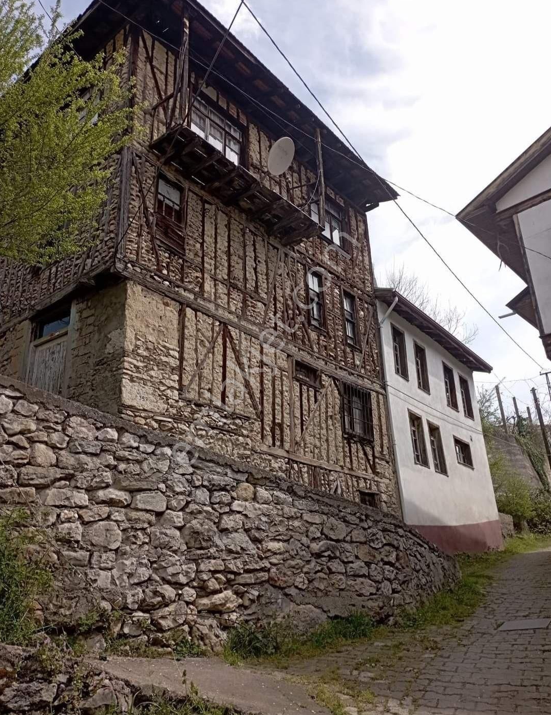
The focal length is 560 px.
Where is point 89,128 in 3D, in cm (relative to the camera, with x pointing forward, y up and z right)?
(646, 264, -215)

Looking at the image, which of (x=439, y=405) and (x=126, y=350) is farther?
(x=439, y=405)

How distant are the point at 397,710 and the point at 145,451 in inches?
124

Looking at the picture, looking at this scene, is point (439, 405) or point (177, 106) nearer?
point (177, 106)

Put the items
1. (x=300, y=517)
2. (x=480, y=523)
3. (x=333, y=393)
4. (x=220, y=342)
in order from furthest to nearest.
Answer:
1. (x=480, y=523)
2. (x=333, y=393)
3. (x=220, y=342)
4. (x=300, y=517)

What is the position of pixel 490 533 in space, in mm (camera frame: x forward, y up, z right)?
(17361, -5442, 6665)

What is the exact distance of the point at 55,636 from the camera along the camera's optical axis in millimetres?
4262

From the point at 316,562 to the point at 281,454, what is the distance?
3.84 metres

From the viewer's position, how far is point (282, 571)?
6605 mm

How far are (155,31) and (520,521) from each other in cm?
1924

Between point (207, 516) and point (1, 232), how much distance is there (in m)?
3.84

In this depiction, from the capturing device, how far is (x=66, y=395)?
9.20 meters

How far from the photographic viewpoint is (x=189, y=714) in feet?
11.7

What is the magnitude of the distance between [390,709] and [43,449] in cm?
352

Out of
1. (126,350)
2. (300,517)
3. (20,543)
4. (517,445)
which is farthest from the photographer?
(517,445)

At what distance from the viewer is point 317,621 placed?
672 cm

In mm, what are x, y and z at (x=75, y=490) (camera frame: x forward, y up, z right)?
(4944, -1175, -1769)

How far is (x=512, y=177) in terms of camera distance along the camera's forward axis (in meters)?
11.1

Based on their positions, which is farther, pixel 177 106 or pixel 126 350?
pixel 177 106

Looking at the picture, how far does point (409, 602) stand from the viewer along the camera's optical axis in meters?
8.22

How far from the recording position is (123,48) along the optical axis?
9942mm

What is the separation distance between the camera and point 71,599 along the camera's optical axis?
453 cm

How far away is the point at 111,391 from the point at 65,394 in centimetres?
118
